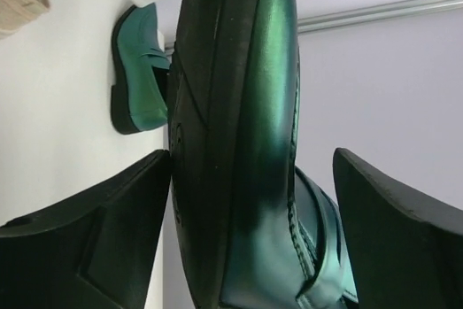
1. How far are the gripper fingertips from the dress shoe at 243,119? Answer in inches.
2.2
